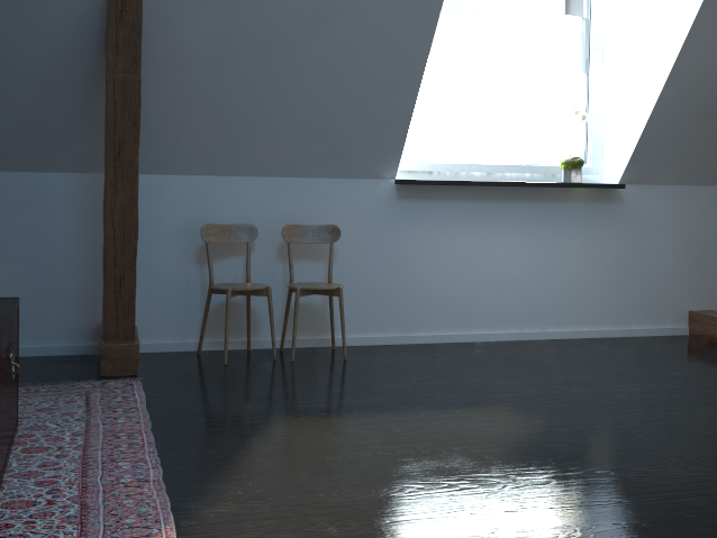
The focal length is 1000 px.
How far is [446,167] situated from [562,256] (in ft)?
2.92

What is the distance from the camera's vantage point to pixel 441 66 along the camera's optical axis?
2197 centimetres

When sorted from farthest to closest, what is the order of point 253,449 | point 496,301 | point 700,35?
1. point 496,301
2. point 700,35
3. point 253,449

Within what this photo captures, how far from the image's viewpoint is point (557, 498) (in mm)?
3043

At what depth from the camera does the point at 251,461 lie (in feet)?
11.2

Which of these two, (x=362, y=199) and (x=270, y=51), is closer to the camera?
(x=270, y=51)

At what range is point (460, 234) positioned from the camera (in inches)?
229

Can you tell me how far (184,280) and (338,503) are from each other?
8.83 ft

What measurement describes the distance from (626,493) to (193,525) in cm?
131

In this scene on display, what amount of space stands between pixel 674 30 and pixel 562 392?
225 centimetres

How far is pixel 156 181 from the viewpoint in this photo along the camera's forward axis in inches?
211

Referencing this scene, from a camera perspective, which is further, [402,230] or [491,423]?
[402,230]

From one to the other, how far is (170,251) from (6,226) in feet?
2.72

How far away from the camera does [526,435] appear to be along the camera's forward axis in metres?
3.78

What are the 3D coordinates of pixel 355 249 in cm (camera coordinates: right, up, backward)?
(-1, 11, -567)

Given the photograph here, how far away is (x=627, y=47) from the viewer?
5.91m

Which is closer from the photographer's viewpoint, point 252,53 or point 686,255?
point 252,53

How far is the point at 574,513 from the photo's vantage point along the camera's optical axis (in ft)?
9.52

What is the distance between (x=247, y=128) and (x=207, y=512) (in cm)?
274

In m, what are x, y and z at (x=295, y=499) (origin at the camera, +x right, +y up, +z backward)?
(-0.19, -0.68, -3.02)

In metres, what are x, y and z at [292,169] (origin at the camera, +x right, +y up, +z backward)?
(-0.36, 0.55, -5.50)

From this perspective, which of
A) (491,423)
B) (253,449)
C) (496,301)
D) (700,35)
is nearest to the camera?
(253,449)

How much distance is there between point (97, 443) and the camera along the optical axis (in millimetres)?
3618
